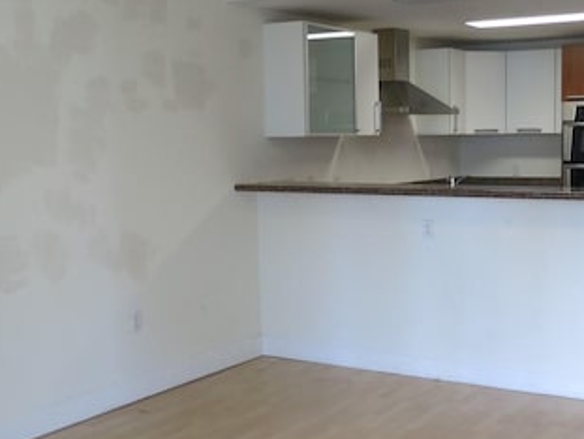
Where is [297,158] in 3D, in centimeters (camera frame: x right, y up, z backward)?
(5, 42, -595)

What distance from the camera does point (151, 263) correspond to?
4833 mm

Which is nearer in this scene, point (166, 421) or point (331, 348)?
point (166, 421)

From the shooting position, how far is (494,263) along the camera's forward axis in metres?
4.63

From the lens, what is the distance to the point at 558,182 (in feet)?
24.4

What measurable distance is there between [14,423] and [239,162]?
211cm

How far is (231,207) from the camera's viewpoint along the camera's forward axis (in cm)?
540

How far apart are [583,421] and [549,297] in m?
0.73

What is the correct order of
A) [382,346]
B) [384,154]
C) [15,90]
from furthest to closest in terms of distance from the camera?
[384,154], [382,346], [15,90]

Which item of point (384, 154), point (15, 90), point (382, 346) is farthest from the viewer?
point (384, 154)

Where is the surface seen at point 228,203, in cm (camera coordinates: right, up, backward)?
(-39, 10, -537)

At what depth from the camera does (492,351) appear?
4666mm

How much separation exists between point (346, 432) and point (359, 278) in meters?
1.33

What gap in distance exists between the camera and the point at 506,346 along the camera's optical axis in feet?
15.1

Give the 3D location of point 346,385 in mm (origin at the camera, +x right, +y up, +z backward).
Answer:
(315, -963, -4829)

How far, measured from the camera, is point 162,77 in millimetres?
4859

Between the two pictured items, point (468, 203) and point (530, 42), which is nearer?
point (468, 203)

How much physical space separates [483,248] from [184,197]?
5.77 feet

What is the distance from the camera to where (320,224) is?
5.36 m

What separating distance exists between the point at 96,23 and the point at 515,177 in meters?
4.63

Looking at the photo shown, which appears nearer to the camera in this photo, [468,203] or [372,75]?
[468,203]

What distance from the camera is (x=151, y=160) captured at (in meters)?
4.81

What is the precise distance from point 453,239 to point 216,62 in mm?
1787
